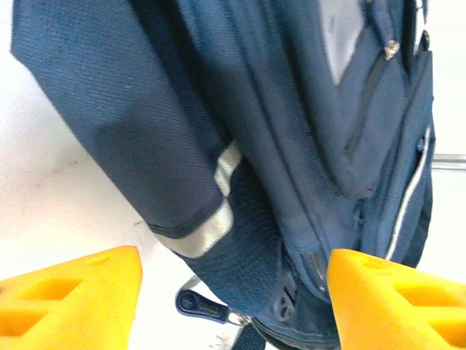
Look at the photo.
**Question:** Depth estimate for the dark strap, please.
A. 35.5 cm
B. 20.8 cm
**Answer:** B

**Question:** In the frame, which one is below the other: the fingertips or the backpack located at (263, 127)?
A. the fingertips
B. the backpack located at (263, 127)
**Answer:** A

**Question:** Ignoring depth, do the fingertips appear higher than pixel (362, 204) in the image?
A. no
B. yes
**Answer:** A

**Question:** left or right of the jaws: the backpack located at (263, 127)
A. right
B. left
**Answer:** A

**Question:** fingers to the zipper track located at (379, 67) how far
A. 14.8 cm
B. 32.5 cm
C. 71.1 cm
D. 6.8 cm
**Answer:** A

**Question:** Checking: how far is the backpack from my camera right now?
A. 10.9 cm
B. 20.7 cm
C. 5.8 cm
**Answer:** A

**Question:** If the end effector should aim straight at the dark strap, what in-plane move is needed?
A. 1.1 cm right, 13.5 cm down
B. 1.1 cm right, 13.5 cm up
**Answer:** A

